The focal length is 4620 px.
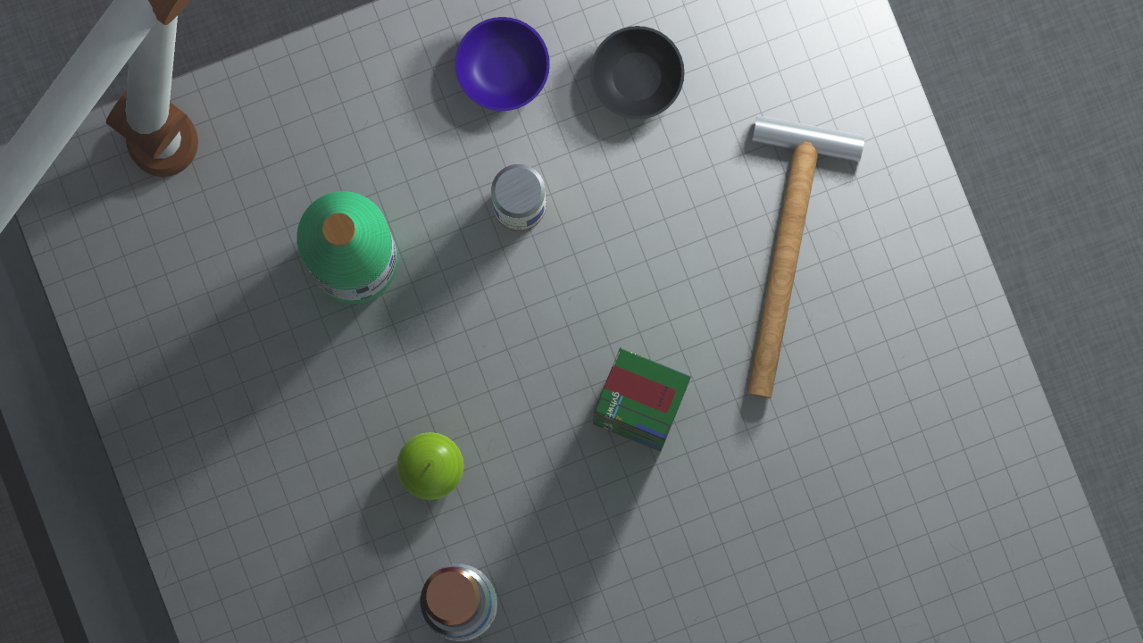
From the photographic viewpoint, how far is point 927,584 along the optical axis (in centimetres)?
460.9

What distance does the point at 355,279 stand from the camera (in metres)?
4.398

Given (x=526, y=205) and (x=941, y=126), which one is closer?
(x=526, y=205)

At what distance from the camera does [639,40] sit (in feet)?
15.221

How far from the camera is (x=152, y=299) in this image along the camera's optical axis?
463.1 centimetres

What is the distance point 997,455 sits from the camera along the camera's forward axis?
15.155ft

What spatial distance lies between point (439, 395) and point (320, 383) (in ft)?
0.395

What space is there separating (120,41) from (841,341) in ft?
3.116

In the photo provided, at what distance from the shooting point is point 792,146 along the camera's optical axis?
4.625 m

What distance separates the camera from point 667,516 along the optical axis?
4.614 metres

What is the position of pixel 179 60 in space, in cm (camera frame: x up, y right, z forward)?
(31.3, -47.0, 553.6)

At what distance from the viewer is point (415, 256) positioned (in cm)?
463.5

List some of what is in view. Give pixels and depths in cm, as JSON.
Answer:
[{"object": "can", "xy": [518, 197], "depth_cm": 450.5}]

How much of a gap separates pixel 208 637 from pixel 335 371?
0.964 feet

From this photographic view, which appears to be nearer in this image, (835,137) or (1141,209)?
(835,137)

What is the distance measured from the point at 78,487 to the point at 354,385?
0.304 meters

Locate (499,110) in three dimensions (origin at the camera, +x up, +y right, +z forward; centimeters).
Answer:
(21.1, -7.2, 461.6)
